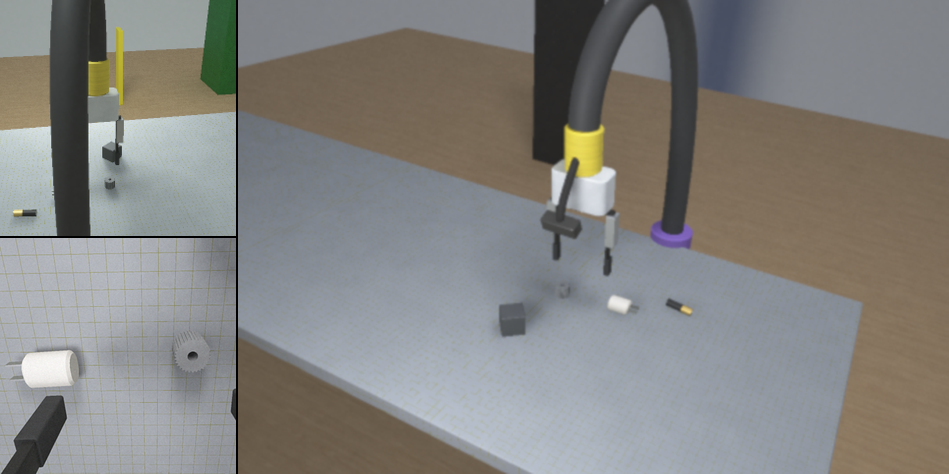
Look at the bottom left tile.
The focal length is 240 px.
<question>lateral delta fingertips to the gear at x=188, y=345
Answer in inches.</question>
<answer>1.2 inches right.</answer>
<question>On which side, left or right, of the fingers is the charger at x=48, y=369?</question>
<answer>Left.</answer>
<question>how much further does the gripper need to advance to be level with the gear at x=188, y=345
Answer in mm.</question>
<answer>Approximately 49 millimeters.</answer>
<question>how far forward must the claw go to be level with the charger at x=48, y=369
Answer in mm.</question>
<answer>Approximately 50 millimeters.</answer>
